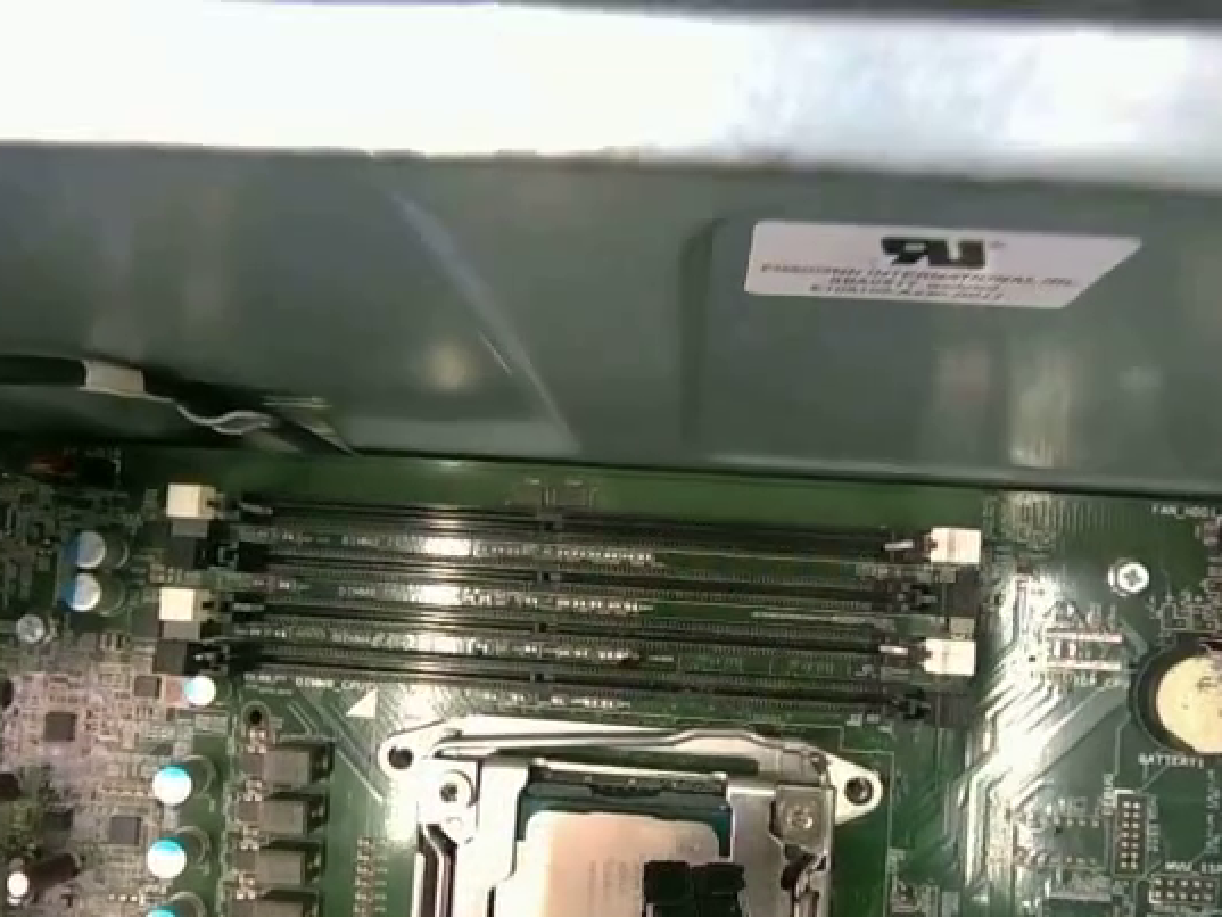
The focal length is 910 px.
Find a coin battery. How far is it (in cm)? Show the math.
Position in the image: (1198, 695)
Opposite edges: (1196, 654), (1213, 755)
Size in pixels = sqrt((1213 - 1196)^2 + (755 - 654)^2) = 102 px
True size ≈ 2.0 cm
Depth = focal length * true size / size in pixels = 910 * 2.0 / 102 = 17.8 cm
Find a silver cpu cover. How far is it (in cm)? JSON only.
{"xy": [451, 847], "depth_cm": 18.2}
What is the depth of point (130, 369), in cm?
14.7
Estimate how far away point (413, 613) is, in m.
0.188
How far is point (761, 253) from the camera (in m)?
0.075
